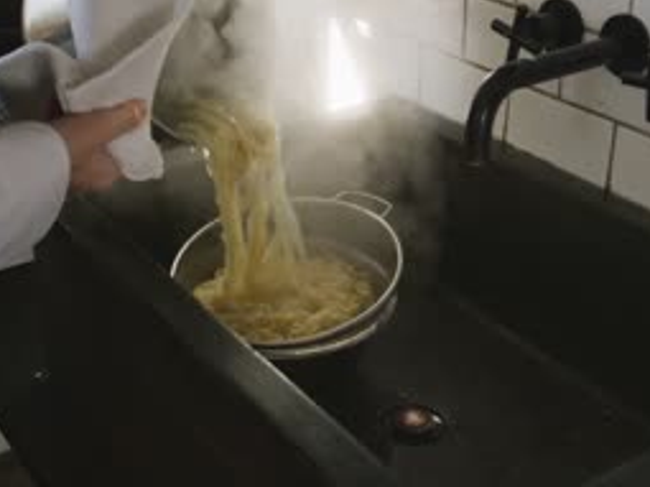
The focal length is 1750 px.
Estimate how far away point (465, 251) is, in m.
2.030
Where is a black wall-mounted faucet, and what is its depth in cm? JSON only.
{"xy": [579, 57], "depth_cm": 174.4}
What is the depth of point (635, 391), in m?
1.833
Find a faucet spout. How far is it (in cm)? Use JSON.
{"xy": [539, 75], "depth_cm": 171.9}
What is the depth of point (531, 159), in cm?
196.2
